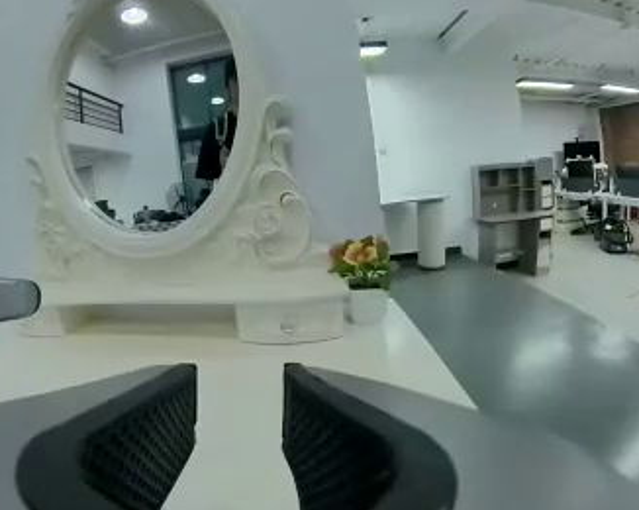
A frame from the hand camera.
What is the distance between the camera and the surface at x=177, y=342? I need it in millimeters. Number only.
480

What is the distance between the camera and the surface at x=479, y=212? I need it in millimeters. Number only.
3580

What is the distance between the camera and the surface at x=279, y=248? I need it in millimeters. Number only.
557

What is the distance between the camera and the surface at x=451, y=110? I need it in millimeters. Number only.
3347

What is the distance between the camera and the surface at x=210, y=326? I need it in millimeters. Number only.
536

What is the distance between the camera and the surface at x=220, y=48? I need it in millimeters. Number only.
478

